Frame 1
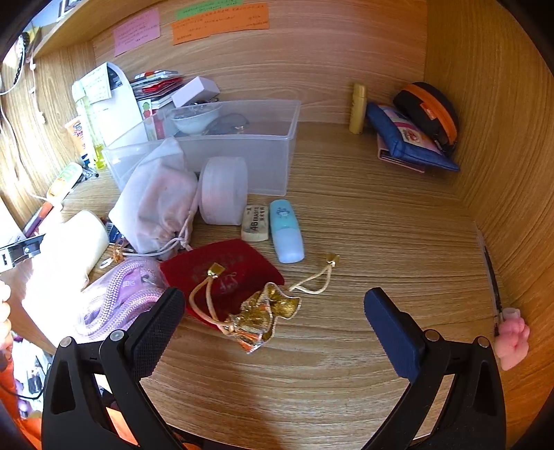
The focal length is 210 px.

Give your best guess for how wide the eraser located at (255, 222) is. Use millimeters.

Roughly 24mm

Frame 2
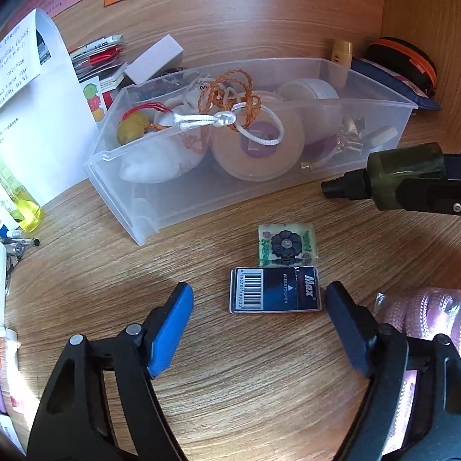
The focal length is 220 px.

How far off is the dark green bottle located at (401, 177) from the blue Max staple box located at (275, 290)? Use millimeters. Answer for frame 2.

Roughly 96mm

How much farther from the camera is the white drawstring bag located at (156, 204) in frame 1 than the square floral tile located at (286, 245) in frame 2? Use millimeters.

28mm

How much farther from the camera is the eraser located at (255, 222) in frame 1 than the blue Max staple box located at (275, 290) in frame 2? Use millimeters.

81mm

